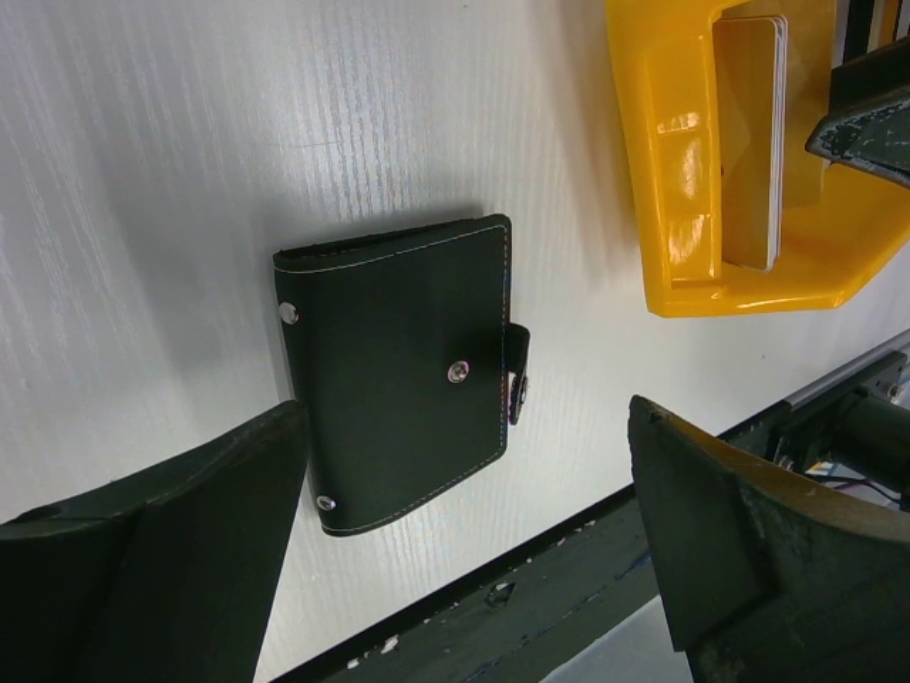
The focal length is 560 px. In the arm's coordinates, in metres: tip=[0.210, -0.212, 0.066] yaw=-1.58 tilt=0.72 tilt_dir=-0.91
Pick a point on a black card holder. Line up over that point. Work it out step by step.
Black card holder: at (403, 342)
Where the gripper would land: (396, 358)
Gap right in the picture ≈ 0.003 m
Gap up in the picture ≈ 0.005 m
Picture right, in the arm's axes = (cos(yaw), sin(yaw)) = (cos(-1.58), sin(-1.58)) = (-0.009, -1.000)
Picture up, in the arm's axes = (-sin(yaw), cos(yaw)) = (1.000, -0.009)
Move = gap right × picture right + gap up × picture up = 0.003 × (-0.009, -1.000) + 0.005 × (1.000, -0.009) = (0.005, -0.003) m
Target = tip + move = (0.210, -0.212) + (0.005, -0.003) = (0.215, -0.215) m
Distance to move = √(0.005² + (-0.003)²) = 0.006 m
Lined up to begin with (within 0.02 m)? 0.006 < 0.02, so yes
